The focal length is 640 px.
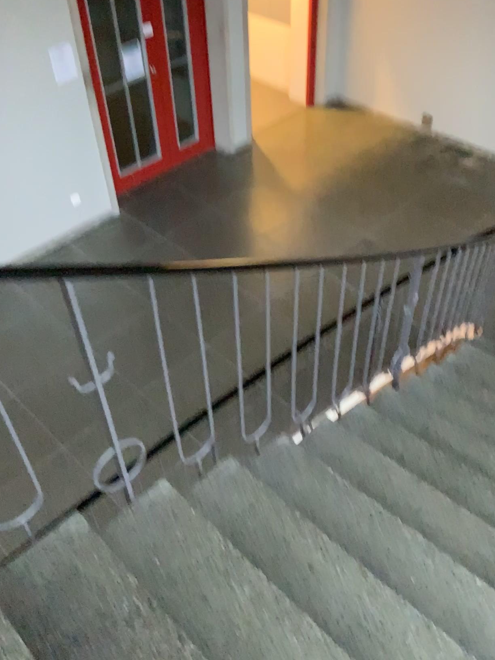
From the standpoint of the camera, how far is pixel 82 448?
4462 mm

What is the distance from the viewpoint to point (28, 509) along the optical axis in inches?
163

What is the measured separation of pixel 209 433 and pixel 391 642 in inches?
34.0

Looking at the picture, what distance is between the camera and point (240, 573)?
1856 mm

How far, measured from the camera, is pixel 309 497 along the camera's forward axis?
2.38 m

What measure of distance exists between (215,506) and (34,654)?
0.76 m

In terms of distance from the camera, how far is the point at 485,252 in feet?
13.8

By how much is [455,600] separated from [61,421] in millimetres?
3187

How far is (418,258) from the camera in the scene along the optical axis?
10.6ft

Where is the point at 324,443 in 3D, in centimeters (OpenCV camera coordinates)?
(33, 49, 280)

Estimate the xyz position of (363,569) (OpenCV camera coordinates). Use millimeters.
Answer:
(381, 784, 2115)

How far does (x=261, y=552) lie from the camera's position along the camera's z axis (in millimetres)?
2035

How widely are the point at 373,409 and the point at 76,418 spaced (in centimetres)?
237

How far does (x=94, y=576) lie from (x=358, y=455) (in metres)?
1.39

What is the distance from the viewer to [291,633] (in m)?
1.74

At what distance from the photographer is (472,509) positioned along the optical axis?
2.62 m

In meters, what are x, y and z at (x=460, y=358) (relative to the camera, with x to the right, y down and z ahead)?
(1.42, 0.19, 4.28)

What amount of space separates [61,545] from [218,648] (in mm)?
497
